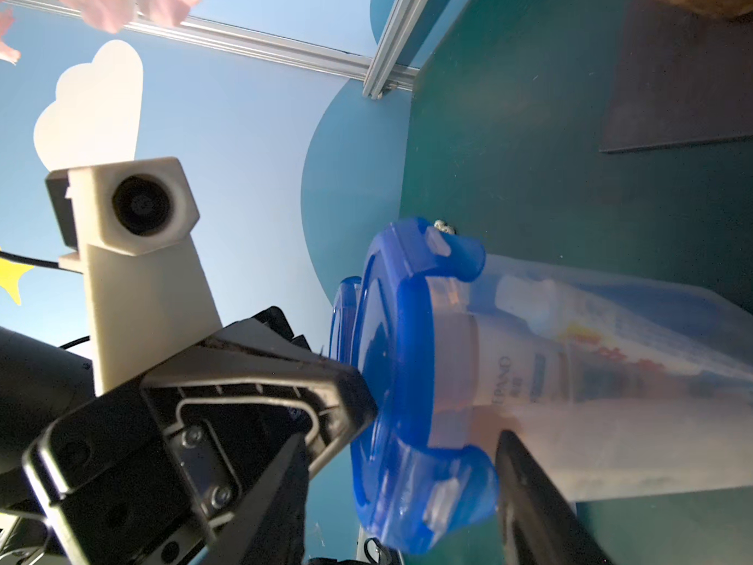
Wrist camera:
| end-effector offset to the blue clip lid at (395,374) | Right by 0.0 centimetres; up by 1.9 centimetres; forward by 0.9 centimetres. |
